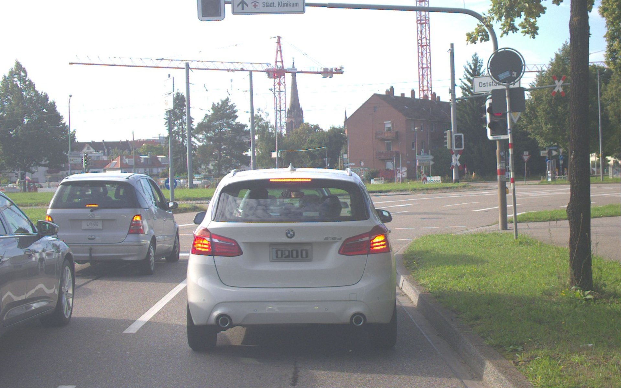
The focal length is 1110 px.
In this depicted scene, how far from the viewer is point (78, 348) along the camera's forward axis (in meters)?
9.92

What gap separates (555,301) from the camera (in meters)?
11.0

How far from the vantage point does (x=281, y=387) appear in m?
8.03

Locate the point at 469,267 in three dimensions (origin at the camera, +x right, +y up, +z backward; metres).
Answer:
(2.16, -1.04, -14.87)

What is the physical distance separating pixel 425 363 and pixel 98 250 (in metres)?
8.54

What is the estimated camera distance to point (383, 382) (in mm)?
8206

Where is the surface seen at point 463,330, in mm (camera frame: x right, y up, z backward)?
(1383, -1243, -9882)

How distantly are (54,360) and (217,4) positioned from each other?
1786 centimetres

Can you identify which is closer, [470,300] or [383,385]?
[383,385]

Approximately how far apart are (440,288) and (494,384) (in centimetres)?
482

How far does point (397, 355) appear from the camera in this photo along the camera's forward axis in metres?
9.25

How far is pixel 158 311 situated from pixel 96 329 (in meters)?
1.52

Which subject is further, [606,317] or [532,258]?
[532,258]

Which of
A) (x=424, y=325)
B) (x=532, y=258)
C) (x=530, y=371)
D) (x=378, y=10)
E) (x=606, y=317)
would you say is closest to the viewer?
(x=530, y=371)

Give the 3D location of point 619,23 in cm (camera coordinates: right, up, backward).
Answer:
(1029, 548, -3662)

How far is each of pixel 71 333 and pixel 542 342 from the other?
4612 millimetres

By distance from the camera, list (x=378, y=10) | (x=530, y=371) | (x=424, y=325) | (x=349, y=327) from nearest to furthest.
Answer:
(x=530, y=371), (x=349, y=327), (x=424, y=325), (x=378, y=10)

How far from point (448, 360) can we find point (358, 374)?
0.95 metres

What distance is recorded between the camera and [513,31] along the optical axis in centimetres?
1312

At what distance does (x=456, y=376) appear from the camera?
329 inches

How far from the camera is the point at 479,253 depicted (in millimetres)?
17178

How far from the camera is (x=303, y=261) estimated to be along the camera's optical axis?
29.3 feet

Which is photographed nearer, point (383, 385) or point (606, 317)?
point (383, 385)
